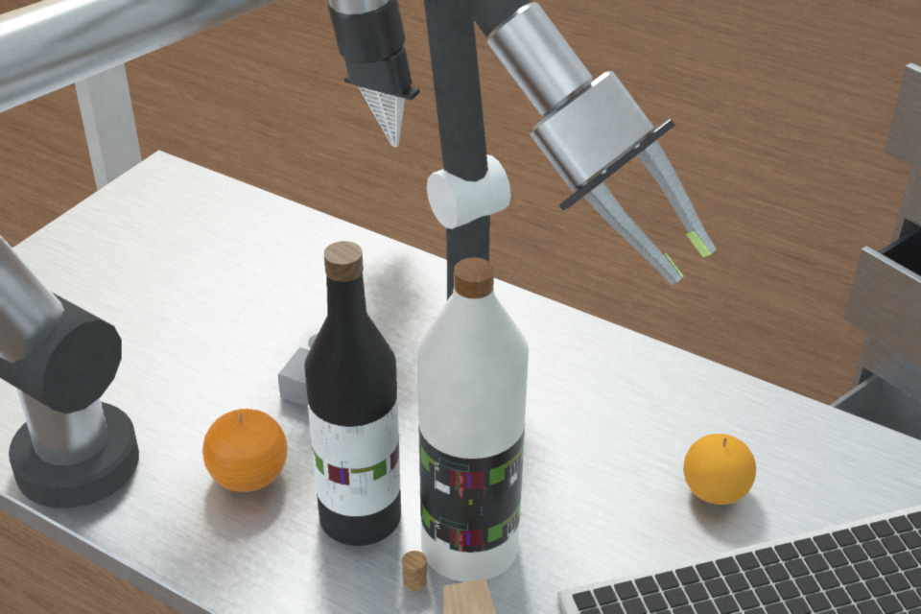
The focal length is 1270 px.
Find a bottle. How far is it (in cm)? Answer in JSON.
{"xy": [471, 429], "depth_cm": 99.3}
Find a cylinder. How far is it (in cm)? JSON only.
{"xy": [414, 570], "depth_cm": 108.6}
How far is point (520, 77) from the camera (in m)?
0.937
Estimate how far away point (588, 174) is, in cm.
93.2
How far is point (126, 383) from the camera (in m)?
1.306
